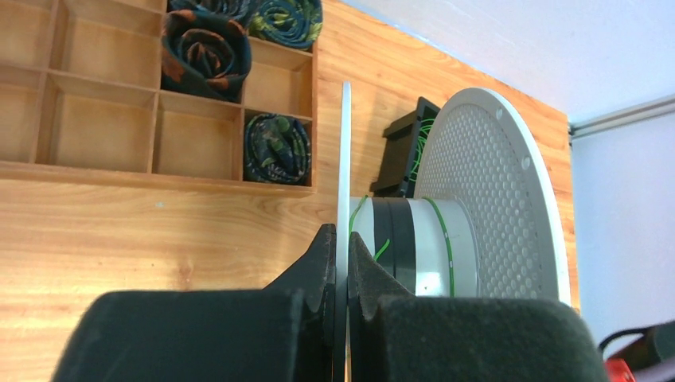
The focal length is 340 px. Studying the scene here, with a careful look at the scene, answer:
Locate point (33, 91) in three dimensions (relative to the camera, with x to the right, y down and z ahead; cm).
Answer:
(-29.0, -9.6, 31.8)

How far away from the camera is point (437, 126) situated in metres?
0.206

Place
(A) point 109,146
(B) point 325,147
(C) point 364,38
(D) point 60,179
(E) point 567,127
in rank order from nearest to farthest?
(D) point 60,179, (A) point 109,146, (B) point 325,147, (C) point 364,38, (E) point 567,127

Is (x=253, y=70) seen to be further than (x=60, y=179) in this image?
Yes

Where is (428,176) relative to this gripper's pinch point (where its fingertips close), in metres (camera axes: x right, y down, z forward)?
(0.054, -0.030, 0.066)

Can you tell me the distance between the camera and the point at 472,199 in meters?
0.154

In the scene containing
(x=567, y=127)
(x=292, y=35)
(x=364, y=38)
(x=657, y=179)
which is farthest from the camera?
(x=567, y=127)

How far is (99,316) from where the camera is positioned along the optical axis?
1.28 inches

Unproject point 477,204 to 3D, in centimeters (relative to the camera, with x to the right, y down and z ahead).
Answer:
(5.8, 0.4, 15.0)

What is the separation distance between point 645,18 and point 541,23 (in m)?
0.143

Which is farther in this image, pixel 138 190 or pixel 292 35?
pixel 292 35

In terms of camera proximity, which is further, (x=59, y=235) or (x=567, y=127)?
(x=567, y=127)

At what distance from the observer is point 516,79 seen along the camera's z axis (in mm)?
696

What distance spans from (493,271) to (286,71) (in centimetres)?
39.9

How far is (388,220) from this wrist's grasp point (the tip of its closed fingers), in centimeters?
2.6

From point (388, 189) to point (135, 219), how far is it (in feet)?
0.972

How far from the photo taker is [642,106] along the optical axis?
2.427 ft

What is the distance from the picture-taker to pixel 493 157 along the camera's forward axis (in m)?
0.138

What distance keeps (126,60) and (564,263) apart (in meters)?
0.427

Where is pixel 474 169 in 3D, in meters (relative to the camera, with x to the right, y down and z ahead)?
(0.059, -0.011, 0.154)

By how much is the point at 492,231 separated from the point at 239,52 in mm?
334

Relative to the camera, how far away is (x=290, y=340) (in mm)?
35

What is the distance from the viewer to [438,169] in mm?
199

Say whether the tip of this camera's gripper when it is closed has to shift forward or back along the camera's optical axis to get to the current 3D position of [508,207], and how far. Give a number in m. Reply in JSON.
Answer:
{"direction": "back", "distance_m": 0.025}

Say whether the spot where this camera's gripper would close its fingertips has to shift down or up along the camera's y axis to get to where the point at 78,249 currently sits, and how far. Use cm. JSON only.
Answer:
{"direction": "down", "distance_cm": 3.4}

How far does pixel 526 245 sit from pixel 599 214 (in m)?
0.874

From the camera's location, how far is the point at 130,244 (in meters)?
0.343
